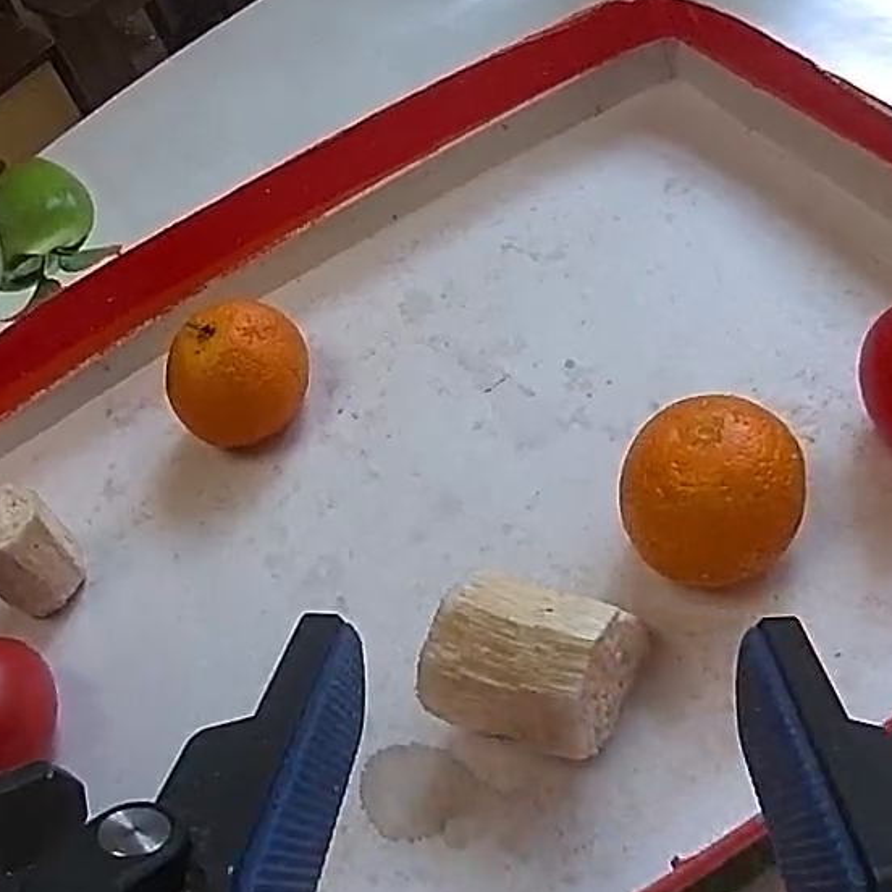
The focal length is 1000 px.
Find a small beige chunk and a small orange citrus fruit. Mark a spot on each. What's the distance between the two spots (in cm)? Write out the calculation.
Small beige chunk: pixel (521, 660), depth ≈ 15.6 cm
Small orange citrus fruit: pixel (710, 493), depth ≈ 16.7 cm
Gap across the image ≈ 4.1 cm
Depth gap = 16.7 − 15.6 = 1.1 cm
Straight-line distance = √(gap across the image² + depth gap²) = √(4.1² + 1.1²) = 4.2 cm
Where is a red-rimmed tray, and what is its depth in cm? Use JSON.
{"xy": [639, 209], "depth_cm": 25.9}
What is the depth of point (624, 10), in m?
0.279
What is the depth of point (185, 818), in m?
0.078
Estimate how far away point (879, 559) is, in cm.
18.1
